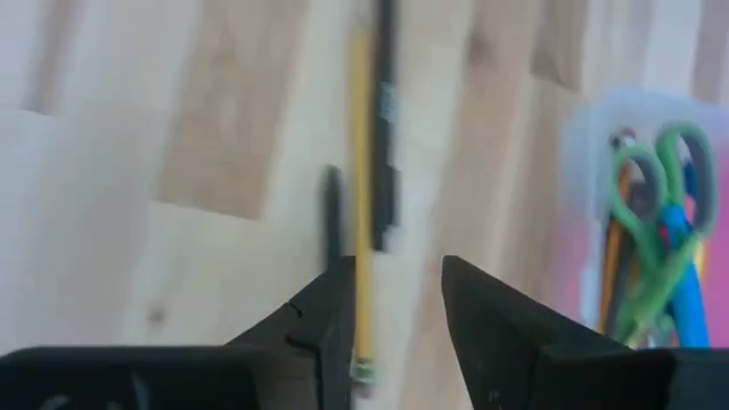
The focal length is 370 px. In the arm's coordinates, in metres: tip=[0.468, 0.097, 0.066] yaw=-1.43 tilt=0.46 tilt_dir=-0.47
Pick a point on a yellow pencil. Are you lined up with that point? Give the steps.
Yellow pencil: at (362, 216)
Spot straight below the gripper: (344, 248)
Gap right in the image ≈ 0.009 m
Gap up in the image ≈ 0.016 m
Image right, in the arm's axes = (cos(yaw), sin(yaw)) = (cos(-1.43), sin(-1.43)) = (0.140, -0.990)
Image up, in the arm's axes = (-sin(yaw), cos(yaw)) = (0.990, 0.140)
Move = gap right × image right + gap up × image up = 0.009 × (0.140, -0.990) + 0.016 × (0.990, 0.140) = (0.017, -0.007) m
Target = tip + move = (0.468, 0.097) + (0.017, -0.007) = (0.485, 0.090) m
Distance to move = √(0.017² + (-0.007)²) = 0.018 m
Lined up (within 0.02 m)? 0.018 < 0.02, so yes
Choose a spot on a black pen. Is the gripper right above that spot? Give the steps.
Black pen: at (386, 126)
Spot straight below the gripper: (344, 248)
Gap right in the image ≈ 0.021 m
Gap up in the image ≈ 0.061 m
Image right, in the arm's axes = (cos(yaw), sin(yaw)) = (cos(-1.43), sin(-1.43)) = (0.140, -0.990)
Image up, in the arm's axes = (-sin(yaw), cos(yaw)) = (0.990, 0.140)
Move = gap right × image right + gap up × image up = 0.021 × (0.140, -0.990) + 0.061 × (0.990, 0.140) = (0.063, -0.012) m
Target = tip + move = (0.468, 0.097) + (0.063, -0.012) = (0.531, 0.085) m
Distance to move = √(0.063² + (-0.012)²) = 0.064 m
Lined up (within 0.02 m)? 0.064 ≥ 0.02, so no
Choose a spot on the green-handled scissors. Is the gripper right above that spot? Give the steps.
Green-handled scissors: at (655, 194)
Spot straight below the gripper: (344, 248)
Gap right in the image ≈ 0.179 m
Gap up in the image ≈ 0.029 m
Image right, in the arm's axes = (cos(yaw), sin(yaw)) = (cos(-1.43), sin(-1.43)) = (0.140, -0.990)
Image up, in the arm's axes = (-sin(yaw), cos(yaw)) = (0.990, 0.140)
Move = gap right × image right + gap up × image up = 0.179 × (0.140, -0.990) + 0.029 × (0.990, 0.140) = (0.054, -0.173) m
Target = tip + move = (0.468, 0.097) + (0.054, -0.173) = (0.522, -0.076) m
Distance to move = √(0.054² + (-0.173)²) = 0.181 m
Lined up (within 0.02 m)? 0.181 ≥ 0.02, so no
